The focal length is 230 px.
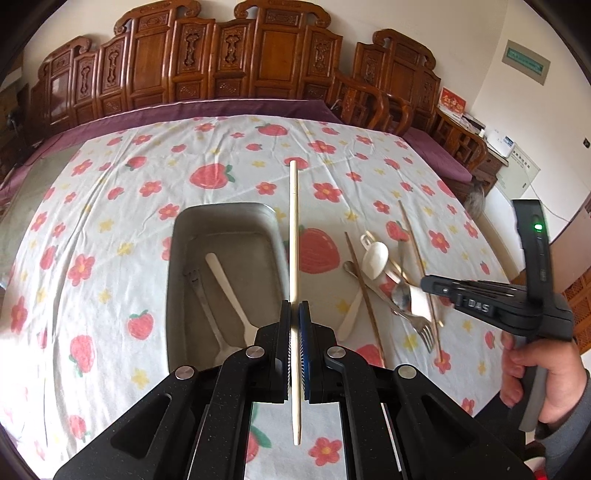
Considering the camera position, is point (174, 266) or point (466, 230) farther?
point (466, 230)

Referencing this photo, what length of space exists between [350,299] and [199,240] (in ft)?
0.69

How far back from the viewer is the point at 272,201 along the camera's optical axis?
1.174 feet

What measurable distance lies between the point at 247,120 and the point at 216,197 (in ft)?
1.12

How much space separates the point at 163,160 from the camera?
1.264ft

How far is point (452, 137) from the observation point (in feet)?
3.54

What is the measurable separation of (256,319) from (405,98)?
63.03 inches

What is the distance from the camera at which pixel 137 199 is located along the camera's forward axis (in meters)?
0.31

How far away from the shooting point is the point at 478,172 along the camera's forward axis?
113.3 cm

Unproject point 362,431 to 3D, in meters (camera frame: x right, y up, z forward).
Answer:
(0.018, -0.047, 0.044)

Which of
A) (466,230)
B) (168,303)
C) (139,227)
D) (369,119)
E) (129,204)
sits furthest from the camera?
(369,119)

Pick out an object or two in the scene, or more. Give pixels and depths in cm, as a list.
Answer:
- metal tray [174,295]: 20.4 cm
- fork [201,295]: 24.2 cm
- white spoon [231,295]: 24.6 cm
- pale chopstick [294,236]: 14.2 cm
- strawberry-print cloth [111,192]: 31.2 cm

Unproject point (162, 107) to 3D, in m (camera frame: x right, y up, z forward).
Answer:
(-0.662, 0.719, 0.823)

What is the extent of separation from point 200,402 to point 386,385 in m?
0.07

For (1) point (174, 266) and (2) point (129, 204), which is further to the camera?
(2) point (129, 204)

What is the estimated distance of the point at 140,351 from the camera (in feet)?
0.62

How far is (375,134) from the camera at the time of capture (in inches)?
25.76

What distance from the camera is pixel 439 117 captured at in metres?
1.16
